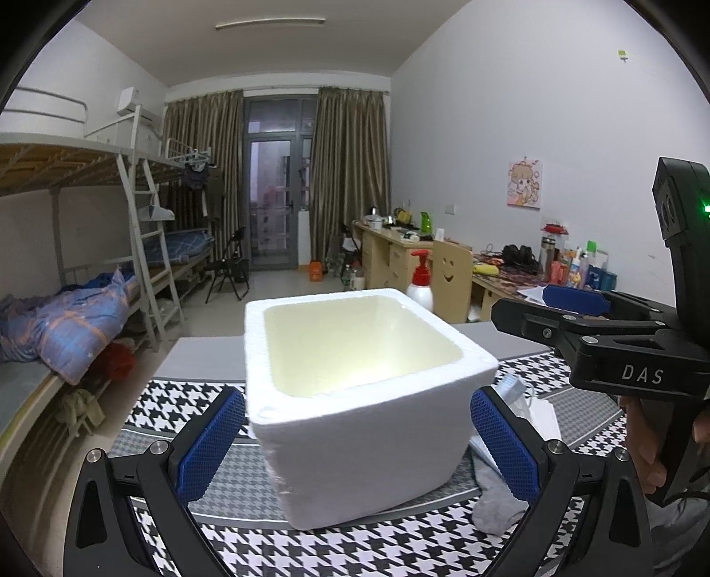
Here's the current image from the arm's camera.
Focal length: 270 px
Of pixel (445, 519) and pixel (503, 290), the camera is closer to pixel (445, 519).
The Euclidean distance from pixel (445, 519) to pixel (292, 474) measures 17.2 cm.
Taking depth into account, pixel (368, 337) and pixel (470, 258) are 92.5 cm apart.
Between pixel (191, 245) and pixel (292, 474), the more distant from the lens is pixel (191, 245).
Of pixel (125, 301) and pixel (368, 337), the one with the larger depth is pixel (125, 301).
The 3D distance between pixel (191, 245) and pixel (503, 290) comes to 319.4 cm.
The distance between the camera and pixel (470, 258) comes out to 107.8 cm.
